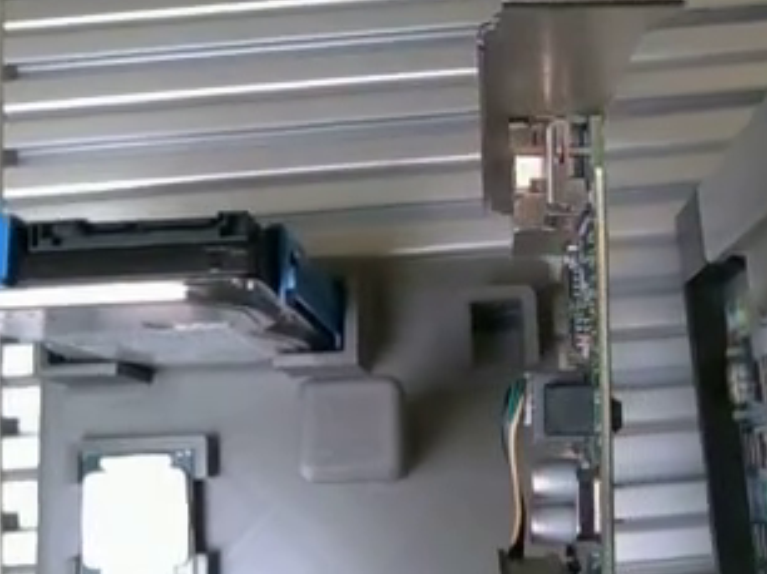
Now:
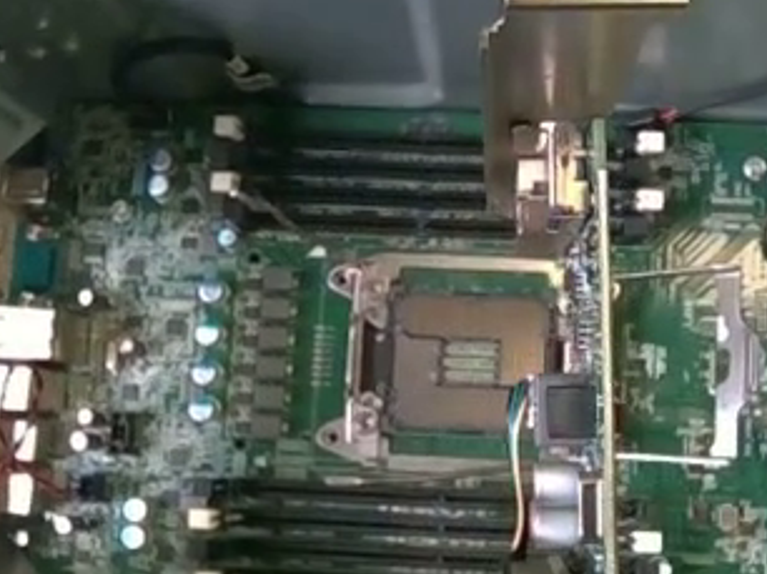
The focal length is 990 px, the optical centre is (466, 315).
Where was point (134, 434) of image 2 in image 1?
out of view
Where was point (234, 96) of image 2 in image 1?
out of view
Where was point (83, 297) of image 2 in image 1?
out of view
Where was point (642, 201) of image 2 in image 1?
out of view
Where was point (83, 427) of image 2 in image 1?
out of view
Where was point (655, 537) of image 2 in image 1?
out of view
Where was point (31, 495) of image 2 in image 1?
out of view
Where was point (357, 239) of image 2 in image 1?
out of view
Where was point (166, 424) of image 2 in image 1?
out of view
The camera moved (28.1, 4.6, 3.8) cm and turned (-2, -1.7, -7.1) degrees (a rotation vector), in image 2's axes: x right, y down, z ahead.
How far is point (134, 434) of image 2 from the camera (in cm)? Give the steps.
In image 1: out of view, so can't triangulate
Depth ~ 35.0 cm
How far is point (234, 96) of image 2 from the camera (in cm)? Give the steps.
In image 1: out of view, so can't triangulate
Depth ~ 35.3 cm
